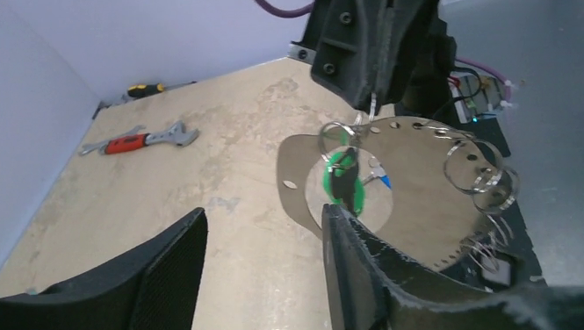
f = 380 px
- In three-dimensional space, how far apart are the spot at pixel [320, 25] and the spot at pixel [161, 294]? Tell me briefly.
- That's roughly 19.4 centimeters.
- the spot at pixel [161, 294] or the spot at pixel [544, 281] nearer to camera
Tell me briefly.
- The spot at pixel [161, 294].
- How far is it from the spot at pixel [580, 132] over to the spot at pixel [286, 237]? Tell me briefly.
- roughly 36.3 centimeters
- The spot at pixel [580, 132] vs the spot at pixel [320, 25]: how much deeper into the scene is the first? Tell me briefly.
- Depth difference is 18.5 centimeters.
